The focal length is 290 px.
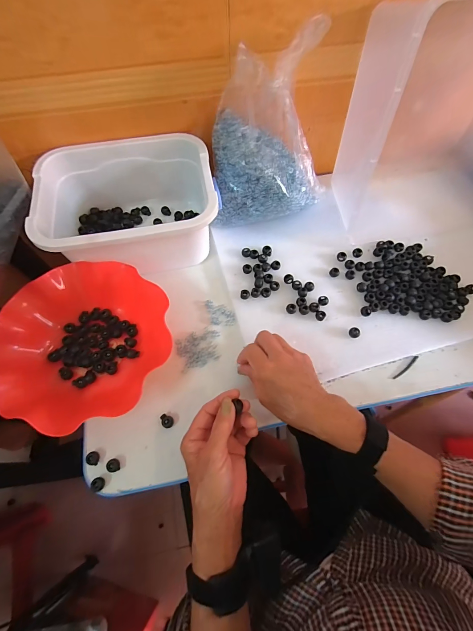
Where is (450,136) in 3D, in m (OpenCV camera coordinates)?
(0.393, -0.328, 0.540)

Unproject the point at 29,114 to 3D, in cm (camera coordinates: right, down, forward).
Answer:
(-29.8, -28.9, 42.3)

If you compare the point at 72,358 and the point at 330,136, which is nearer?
the point at 72,358

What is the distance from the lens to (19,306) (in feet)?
1.337

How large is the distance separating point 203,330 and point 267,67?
34.4 centimetres

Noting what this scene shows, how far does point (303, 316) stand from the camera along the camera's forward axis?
0.447 metres

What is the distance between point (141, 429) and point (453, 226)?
2.042ft

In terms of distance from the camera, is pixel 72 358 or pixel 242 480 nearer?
pixel 242 480

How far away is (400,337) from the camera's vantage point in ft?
1.454

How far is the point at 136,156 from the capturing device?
477 millimetres

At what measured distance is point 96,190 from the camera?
0.503 meters

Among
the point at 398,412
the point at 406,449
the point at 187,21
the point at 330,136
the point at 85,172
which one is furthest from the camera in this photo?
the point at 398,412

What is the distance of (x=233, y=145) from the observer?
43.9 centimetres

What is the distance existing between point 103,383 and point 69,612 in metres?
0.636

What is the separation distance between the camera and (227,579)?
292 millimetres

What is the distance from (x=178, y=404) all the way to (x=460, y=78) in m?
0.675

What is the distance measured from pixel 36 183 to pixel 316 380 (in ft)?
1.540

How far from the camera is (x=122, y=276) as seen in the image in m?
0.423

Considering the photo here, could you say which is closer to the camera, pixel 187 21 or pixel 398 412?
pixel 187 21

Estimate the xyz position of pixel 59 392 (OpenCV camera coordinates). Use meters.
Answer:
(-0.240, 0.105, 0.398)

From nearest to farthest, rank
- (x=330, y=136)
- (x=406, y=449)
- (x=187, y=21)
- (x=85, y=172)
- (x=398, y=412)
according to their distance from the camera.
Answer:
(x=406, y=449), (x=187, y=21), (x=85, y=172), (x=330, y=136), (x=398, y=412)

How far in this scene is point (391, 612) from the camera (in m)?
0.284

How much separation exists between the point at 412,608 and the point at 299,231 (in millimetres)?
498
